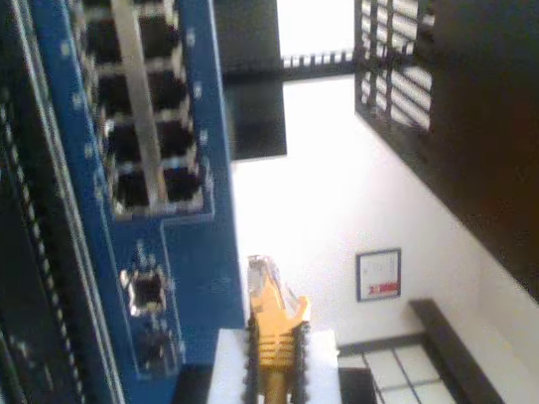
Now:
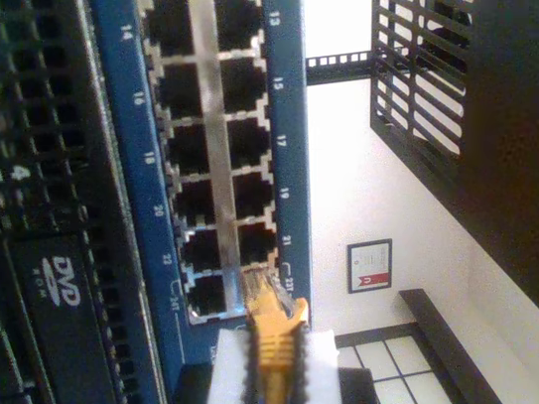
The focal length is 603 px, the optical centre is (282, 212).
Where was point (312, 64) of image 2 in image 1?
[307, 60]
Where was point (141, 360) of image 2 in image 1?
[64, 242]
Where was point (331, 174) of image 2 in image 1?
[338, 181]
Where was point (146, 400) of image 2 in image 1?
[72, 284]
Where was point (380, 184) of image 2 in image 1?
[388, 191]
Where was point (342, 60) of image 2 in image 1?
[337, 58]
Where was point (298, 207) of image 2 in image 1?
[210, 103]
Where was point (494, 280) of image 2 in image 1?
[504, 289]
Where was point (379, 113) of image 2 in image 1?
[361, 95]
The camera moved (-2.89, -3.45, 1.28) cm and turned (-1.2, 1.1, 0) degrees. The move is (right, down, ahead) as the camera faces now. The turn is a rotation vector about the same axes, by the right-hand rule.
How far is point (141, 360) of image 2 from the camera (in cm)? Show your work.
Same point in image 1: (64, 242)
Lens distortion: small
Corrected for the turn = (64, 242) rotated by (1.2, -1.1, 0) degrees = (51, 230)
Shift in y = 230 - 360 = -130 px
Pixels from centre = 230 - 212 = 18 px
Depth = (focal length × move down - pixels from centre × move ahead) / shift = (603 × (-3.45) - 18 × 1.28) / (-130) = (-2080.35 - 23.04) / (-130) = -2103.39 / (-130) = 16.2 cm
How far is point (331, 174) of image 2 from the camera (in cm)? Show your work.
Same point in image 1: (338, 181)
Lens distortion: small
Corrected for the turn = (338, 181) rotated by (1.2, -1.1, 0) degrees = (326, 168)
Shift in y = 168 - 174 = -6 px, too small to triangulate
Depth by eye ≈ 398.9 cm
